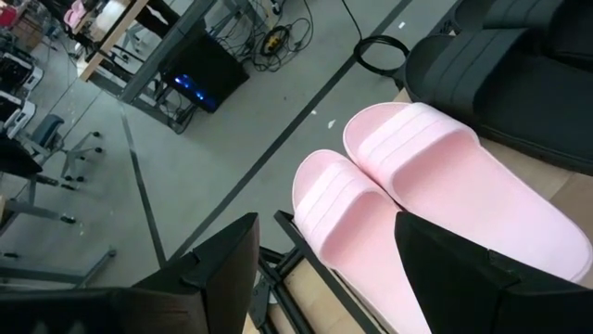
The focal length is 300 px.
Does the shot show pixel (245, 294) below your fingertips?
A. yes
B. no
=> A
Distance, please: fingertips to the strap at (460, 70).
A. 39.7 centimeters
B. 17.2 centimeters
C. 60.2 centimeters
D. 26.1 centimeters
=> D
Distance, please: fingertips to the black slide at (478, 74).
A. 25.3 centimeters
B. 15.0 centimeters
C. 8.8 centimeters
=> A
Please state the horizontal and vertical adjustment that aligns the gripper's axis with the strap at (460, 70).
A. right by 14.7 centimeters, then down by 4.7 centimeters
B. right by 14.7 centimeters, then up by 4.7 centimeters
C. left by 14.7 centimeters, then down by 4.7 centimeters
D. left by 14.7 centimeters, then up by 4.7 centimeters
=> B
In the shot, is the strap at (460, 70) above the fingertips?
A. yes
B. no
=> A
